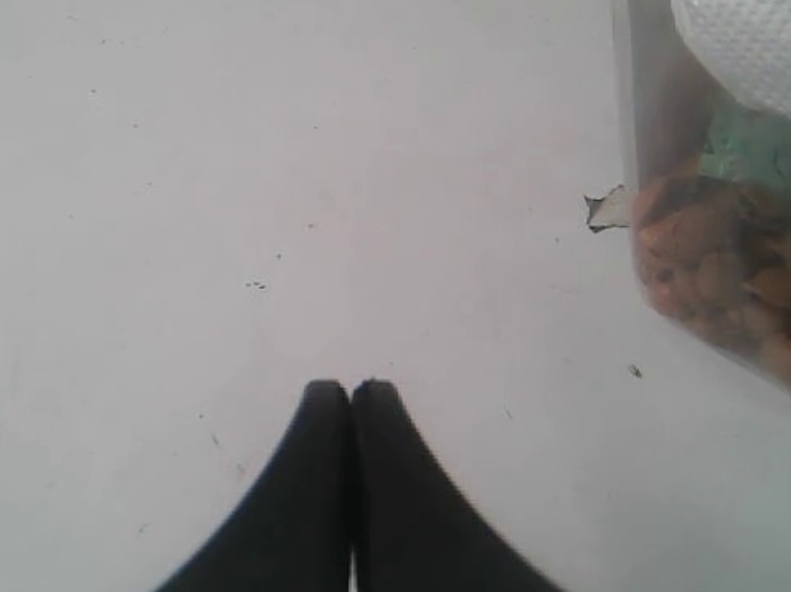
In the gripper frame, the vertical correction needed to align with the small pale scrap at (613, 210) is 0.029 meters down.
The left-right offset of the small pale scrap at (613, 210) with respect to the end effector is 0.100 meters right.
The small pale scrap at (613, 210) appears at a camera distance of 0.302 meters.
